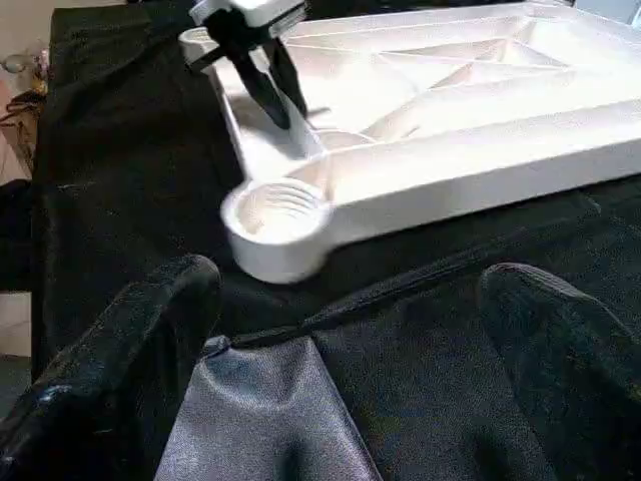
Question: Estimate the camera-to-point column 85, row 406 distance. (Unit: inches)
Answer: It's 2.1 in away.

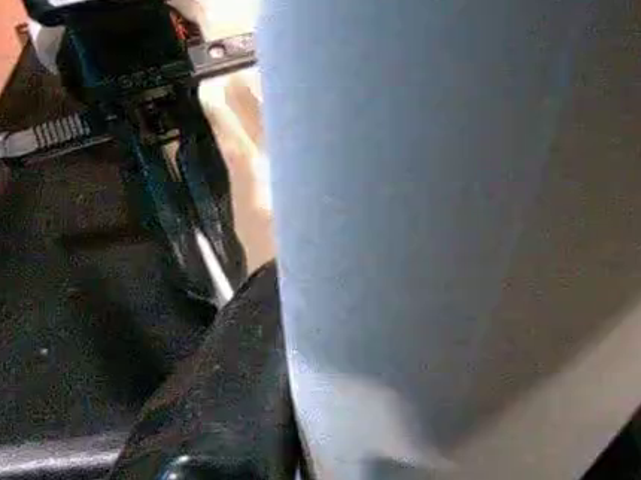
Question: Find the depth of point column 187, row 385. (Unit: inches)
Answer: Close to 3.1 in.

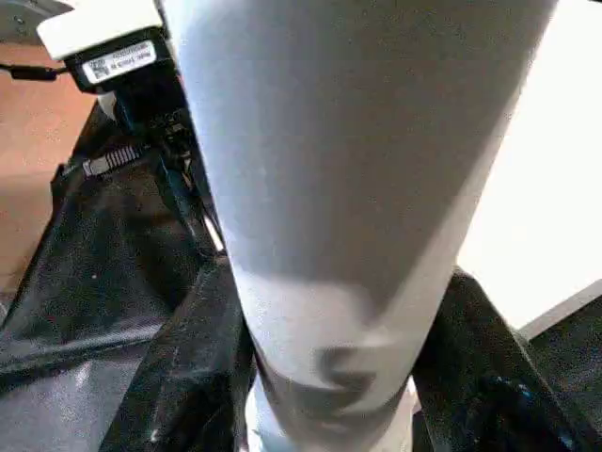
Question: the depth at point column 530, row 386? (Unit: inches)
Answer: About 2.3 in from the camera.

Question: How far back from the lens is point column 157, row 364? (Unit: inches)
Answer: 2.6 in, roughly.

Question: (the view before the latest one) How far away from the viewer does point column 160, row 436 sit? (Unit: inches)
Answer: 2.8 in from the camera.

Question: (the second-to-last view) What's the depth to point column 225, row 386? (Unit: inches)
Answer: 3.1 in from the camera.

